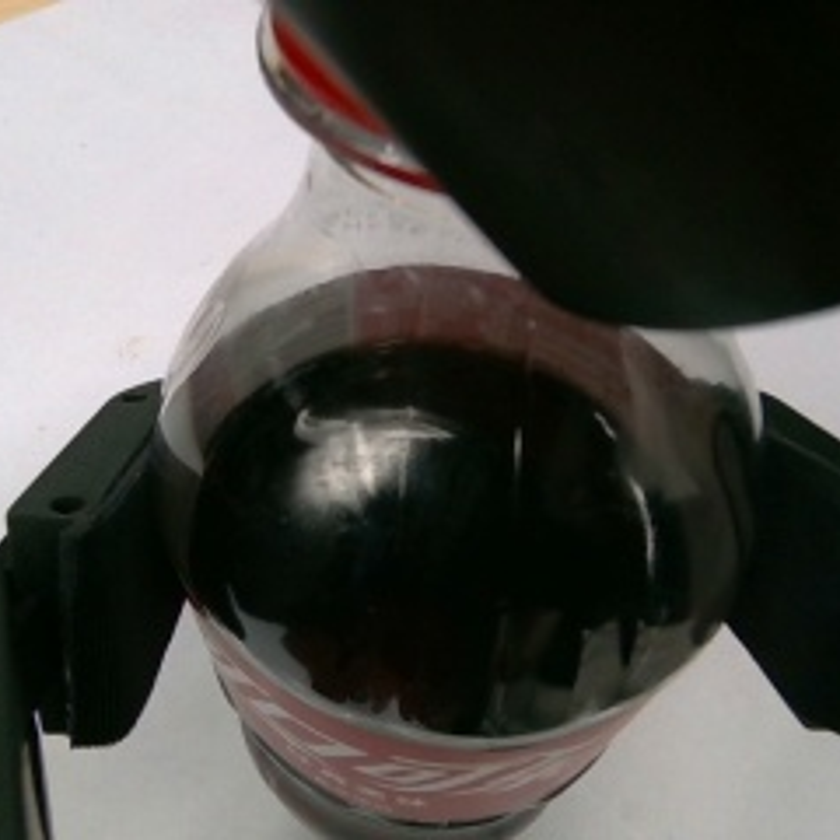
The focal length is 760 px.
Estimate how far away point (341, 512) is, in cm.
7.0
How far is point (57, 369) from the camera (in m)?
0.254
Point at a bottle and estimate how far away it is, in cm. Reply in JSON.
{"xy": [449, 456], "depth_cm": 6.9}
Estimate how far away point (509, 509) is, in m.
0.069
